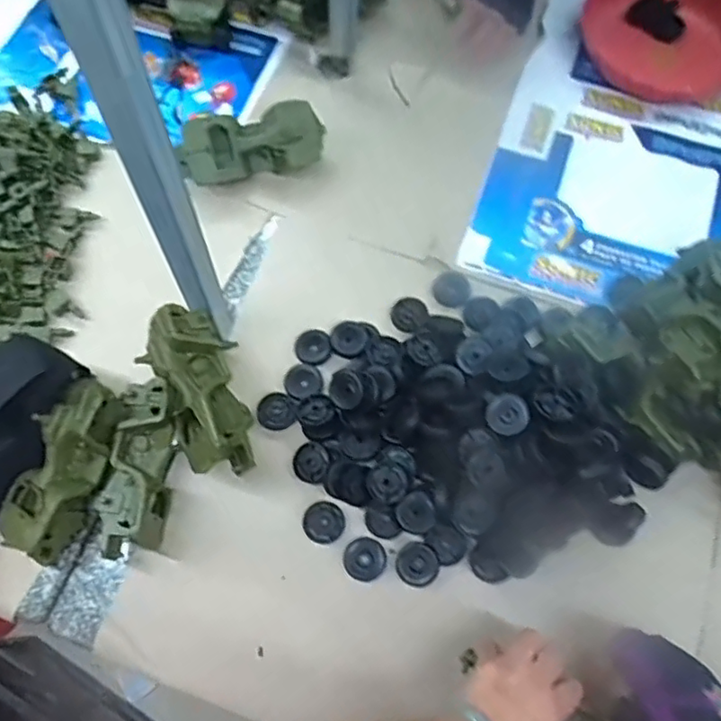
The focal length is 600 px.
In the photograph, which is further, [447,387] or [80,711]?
[80,711]

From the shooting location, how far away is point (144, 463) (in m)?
0.62

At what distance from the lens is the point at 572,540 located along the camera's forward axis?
0.62 m

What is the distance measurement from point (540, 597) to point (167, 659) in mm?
386

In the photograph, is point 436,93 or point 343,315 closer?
point 343,315

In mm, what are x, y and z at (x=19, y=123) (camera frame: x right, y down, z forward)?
(-456, -315, 798)

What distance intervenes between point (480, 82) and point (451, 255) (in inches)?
10.96

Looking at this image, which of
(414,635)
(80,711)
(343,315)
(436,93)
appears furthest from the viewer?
(80,711)

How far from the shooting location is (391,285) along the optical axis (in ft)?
2.53

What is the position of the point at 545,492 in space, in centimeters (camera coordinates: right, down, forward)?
(18.7, 13.4, 61.5)

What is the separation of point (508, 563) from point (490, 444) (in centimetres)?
12.7

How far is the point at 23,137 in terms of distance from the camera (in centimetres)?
78.8

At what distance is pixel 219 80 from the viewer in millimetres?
903

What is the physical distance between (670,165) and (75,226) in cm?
80.0

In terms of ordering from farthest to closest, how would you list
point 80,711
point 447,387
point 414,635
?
point 80,711
point 447,387
point 414,635

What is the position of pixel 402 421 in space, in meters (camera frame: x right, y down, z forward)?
(0.044, 0.065, 0.642)

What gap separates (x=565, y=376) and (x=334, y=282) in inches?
12.01

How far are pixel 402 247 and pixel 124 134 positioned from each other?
42.9cm

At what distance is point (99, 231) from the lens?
0.77 m

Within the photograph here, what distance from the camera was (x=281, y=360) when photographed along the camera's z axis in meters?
0.71

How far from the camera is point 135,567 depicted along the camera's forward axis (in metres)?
0.61

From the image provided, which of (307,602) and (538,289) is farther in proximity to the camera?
(538,289)

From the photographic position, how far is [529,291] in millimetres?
762
